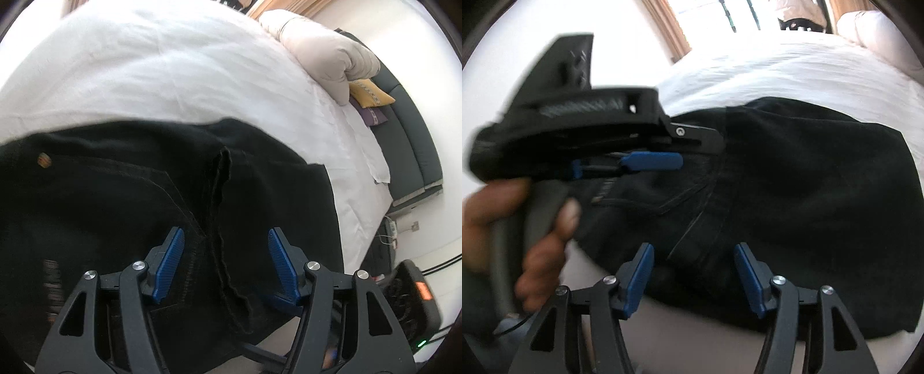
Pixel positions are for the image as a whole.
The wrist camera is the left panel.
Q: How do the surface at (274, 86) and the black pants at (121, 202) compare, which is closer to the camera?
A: Looks like the black pants at (121, 202).
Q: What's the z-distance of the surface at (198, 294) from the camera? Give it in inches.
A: That's 5.0 inches.
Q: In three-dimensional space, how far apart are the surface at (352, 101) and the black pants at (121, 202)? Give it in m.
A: Best guess: 1.559 metres.
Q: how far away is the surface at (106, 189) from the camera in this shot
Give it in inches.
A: 4.5 inches from the camera.
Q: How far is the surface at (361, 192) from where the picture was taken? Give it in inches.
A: The camera is 22.7 inches from the surface at (361, 192).
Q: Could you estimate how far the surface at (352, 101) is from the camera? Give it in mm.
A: The depth is 1016 millimetres.
